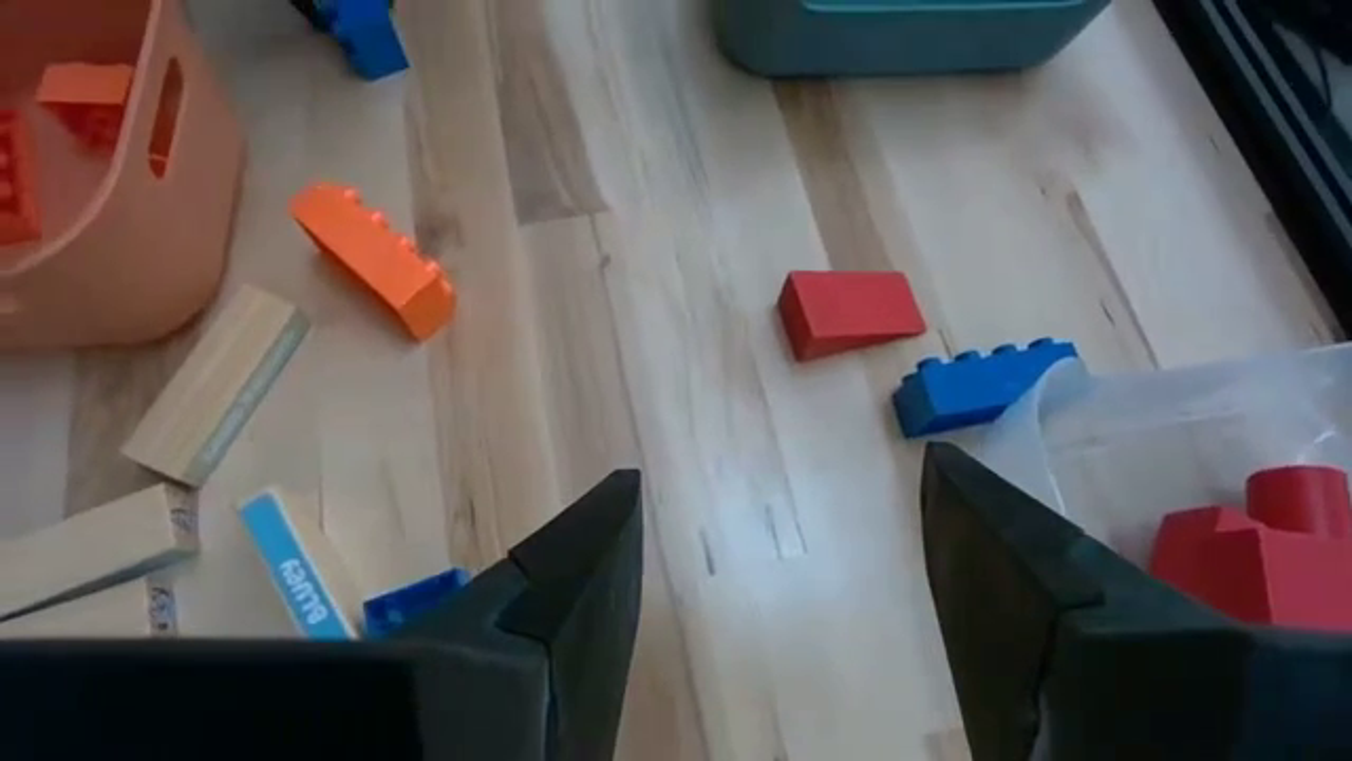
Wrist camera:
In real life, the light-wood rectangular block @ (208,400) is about 7.5 cm long.
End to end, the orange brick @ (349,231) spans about 7.2 cm.
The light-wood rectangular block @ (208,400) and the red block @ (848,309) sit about 24.6 cm from each other.
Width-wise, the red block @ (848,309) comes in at 3.2 cm.
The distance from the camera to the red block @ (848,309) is 27.8 cm.
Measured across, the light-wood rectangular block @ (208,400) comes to 2.9 cm.
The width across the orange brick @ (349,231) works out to 2.1 cm.
